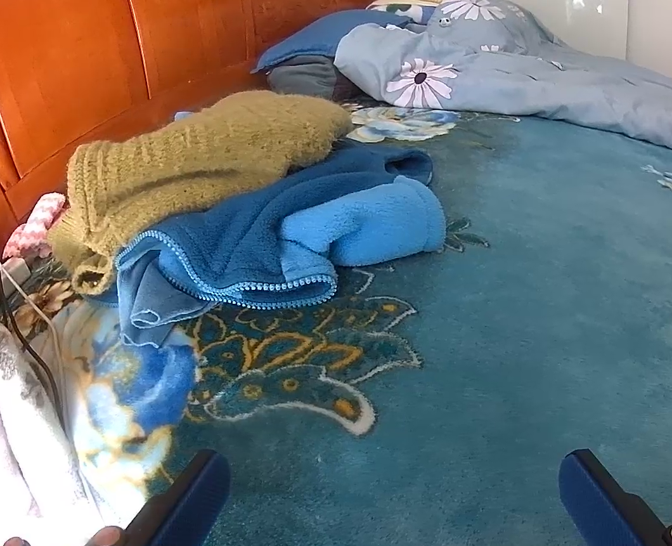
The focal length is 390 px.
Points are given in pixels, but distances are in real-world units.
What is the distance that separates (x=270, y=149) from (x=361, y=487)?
0.201 m

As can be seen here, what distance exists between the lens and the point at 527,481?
0.414 feet

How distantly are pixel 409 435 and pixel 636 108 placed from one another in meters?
0.623

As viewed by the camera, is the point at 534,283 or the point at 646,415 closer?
the point at 646,415

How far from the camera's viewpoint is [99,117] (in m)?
0.502

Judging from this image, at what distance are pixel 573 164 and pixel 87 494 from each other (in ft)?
1.779

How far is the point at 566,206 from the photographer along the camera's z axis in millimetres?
301

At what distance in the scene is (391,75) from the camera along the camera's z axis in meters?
0.632

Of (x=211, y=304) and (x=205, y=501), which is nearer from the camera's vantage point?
(x=205, y=501)

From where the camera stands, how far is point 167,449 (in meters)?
0.171

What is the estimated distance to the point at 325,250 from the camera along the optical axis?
238 mm

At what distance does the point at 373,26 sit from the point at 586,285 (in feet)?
2.311

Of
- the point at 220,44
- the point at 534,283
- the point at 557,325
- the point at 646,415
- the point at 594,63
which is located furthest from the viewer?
the point at 594,63

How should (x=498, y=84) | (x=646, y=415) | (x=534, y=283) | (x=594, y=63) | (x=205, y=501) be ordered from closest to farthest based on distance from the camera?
(x=205, y=501) → (x=646, y=415) → (x=534, y=283) → (x=498, y=84) → (x=594, y=63)

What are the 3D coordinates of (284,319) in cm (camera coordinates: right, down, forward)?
(-3.1, 2.7, 23.3)

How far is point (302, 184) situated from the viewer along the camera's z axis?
0.787 feet

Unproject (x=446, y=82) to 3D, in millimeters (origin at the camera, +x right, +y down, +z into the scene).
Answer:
(173, -333, 592)

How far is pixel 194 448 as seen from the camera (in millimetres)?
169

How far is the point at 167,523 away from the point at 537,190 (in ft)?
1.220

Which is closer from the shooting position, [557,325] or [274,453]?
[274,453]

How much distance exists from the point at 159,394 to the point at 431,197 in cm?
20.6

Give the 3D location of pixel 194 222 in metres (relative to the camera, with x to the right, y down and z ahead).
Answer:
(-0.082, -0.031, 0.216)

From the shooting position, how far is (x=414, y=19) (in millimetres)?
895
